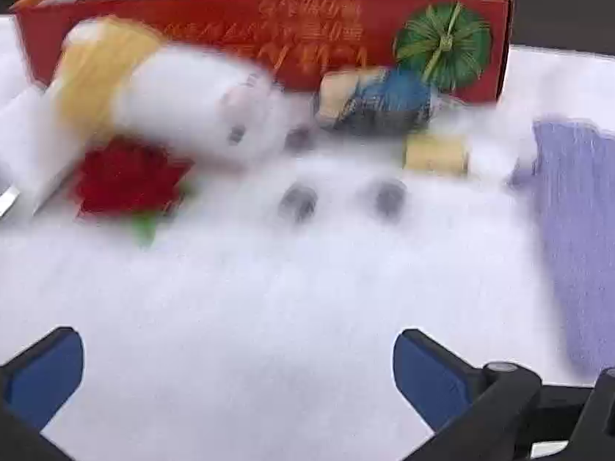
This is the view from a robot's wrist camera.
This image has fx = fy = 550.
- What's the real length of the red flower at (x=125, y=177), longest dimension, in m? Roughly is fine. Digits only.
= 0.05
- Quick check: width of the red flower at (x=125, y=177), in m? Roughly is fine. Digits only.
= 0.03
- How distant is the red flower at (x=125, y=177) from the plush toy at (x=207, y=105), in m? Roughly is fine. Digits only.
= 0.05
